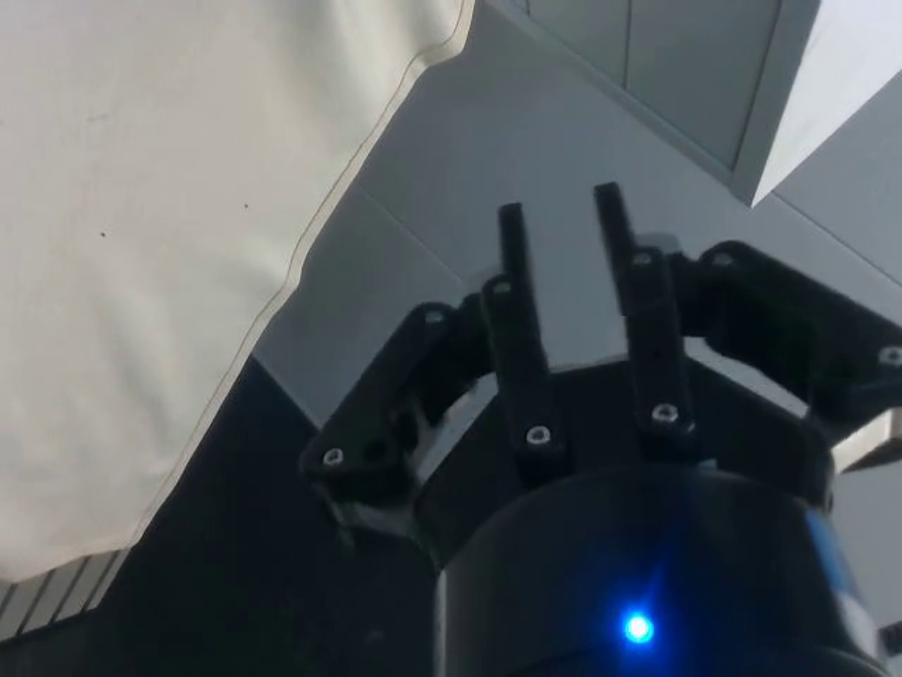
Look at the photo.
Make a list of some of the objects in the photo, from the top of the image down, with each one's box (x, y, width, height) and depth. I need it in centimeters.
white cabinet: [493, 0, 409, 205], 38.3 cm
cream tablecloth: [0, 0, 474, 580], 63.3 cm

